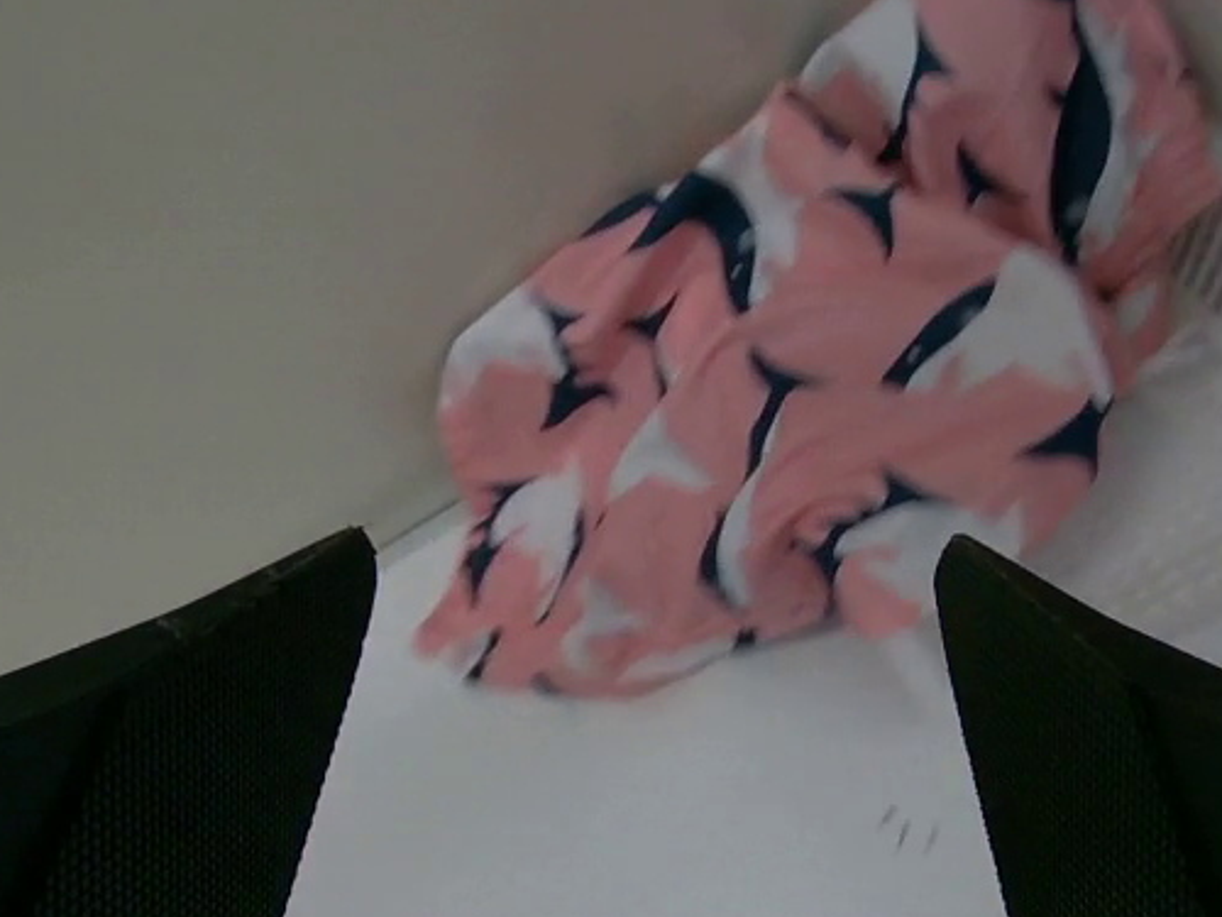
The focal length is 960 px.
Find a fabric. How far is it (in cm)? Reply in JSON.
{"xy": [844, 350], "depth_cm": 44.8}
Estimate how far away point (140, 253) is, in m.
0.421
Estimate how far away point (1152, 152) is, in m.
0.454
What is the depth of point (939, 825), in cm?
45.0
